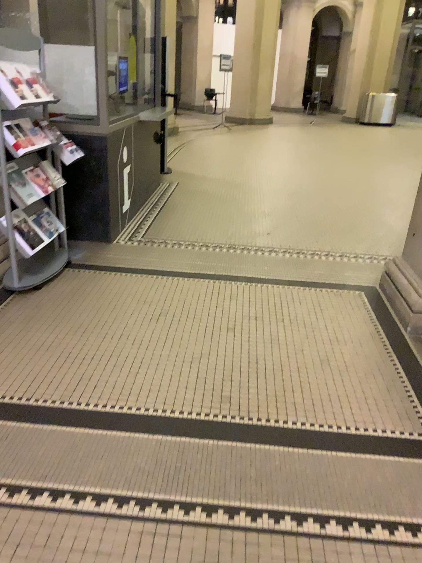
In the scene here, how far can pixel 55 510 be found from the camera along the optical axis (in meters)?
1.64

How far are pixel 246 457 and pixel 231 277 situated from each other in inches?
71.0

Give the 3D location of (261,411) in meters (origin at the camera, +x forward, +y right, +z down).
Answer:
(2.19, 0.24, 0.64)

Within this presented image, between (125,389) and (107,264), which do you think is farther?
(107,264)

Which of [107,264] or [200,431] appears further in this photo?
[107,264]

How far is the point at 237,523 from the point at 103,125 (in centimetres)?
320

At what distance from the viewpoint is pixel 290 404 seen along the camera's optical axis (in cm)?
224

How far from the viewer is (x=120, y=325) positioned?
2.84 metres

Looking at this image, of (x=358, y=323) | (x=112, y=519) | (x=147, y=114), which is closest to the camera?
(x=112, y=519)

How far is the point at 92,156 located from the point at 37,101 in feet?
3.38

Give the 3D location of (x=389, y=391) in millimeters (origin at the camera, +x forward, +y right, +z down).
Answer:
(2369, 909, 590)

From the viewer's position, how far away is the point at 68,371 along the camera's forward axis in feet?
7.85

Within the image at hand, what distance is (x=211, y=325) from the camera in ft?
9.50

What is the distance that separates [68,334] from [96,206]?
5.43 feet

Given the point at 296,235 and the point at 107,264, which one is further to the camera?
the point at 296,235

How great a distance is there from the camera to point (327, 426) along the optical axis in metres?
2.10

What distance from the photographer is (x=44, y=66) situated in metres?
3.36

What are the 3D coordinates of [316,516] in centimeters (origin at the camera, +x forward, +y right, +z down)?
(166, 38, 86)

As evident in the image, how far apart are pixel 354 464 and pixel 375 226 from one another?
11.1 ft

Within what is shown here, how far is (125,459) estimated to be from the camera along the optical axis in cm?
188

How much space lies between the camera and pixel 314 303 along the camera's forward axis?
326 centimetres

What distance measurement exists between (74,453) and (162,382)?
587 millimetres

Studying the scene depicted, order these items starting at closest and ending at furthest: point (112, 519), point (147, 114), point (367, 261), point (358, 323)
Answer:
point (112, 519) < point (358, 323) < point (367, 261) < point (147, 114)
